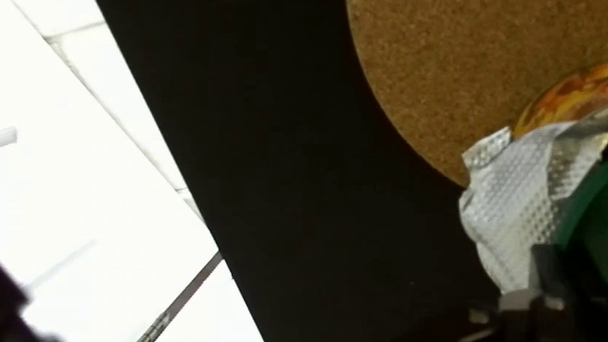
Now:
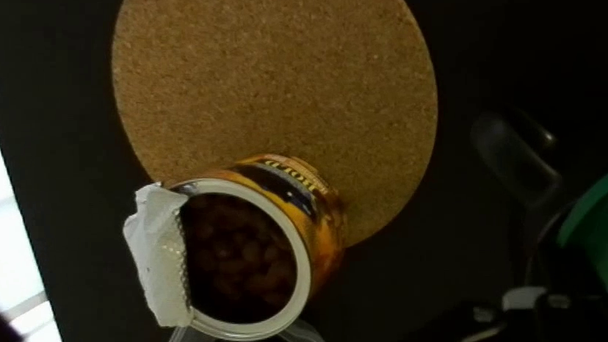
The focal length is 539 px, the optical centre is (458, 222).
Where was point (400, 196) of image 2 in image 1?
out of view
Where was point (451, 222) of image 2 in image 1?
out of view
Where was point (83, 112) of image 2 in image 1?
[301, 81]
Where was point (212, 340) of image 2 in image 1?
hidden
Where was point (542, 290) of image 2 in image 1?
on the gripper
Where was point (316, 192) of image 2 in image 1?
out of view
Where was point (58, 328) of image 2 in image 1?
out of view
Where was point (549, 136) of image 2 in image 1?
out of view
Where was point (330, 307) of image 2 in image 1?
out of view
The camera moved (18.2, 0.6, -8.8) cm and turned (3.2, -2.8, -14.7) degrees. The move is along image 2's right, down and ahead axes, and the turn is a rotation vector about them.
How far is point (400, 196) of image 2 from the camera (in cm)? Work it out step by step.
Match in image 1: out of view, so can't triangulate
Estimated depth ~ 30.5 cm
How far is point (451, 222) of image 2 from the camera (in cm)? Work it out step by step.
Match in image 1: out of view, so can't triangulate
Estimated depth ~ 31.4 cm
